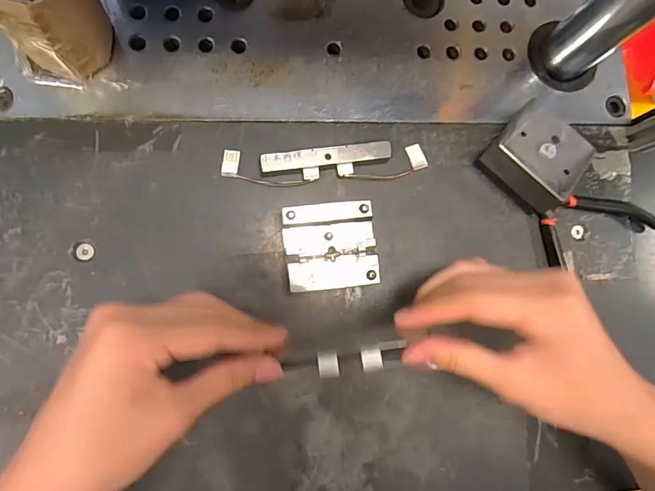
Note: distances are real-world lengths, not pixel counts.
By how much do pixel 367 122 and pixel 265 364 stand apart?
201 millimetres

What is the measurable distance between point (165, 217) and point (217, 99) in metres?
0.096

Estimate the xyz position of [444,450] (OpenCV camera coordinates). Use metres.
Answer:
(0.088, 0.154, 0.322)

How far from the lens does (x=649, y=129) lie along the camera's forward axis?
1.147 ft

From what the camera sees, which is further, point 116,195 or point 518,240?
point 518,240

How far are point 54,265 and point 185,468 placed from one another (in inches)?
6.67

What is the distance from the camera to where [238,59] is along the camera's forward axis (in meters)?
0.332

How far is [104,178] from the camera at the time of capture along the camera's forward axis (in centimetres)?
31.0

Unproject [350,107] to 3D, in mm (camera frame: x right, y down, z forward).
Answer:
(18, -108, 338)

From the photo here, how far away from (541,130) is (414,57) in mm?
115

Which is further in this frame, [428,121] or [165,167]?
[428,121]

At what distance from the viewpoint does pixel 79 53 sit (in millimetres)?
289

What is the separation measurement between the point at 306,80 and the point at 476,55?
0.147m

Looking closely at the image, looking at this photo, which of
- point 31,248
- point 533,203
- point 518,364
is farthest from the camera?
point 533,203

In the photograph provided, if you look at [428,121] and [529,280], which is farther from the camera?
[428,121]

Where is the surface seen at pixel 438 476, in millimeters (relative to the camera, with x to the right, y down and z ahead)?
(83, 173, 322)

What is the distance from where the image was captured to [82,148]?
31.0 centimetres

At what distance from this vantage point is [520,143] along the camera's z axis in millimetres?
318

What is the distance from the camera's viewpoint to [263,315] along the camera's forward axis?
31.4cm

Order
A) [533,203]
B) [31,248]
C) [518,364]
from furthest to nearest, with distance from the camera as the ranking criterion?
[533,203], [31,248], [518,364]

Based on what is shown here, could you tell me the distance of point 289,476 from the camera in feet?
1.014

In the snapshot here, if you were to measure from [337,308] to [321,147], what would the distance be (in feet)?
0.395

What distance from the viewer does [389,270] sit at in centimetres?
33.0
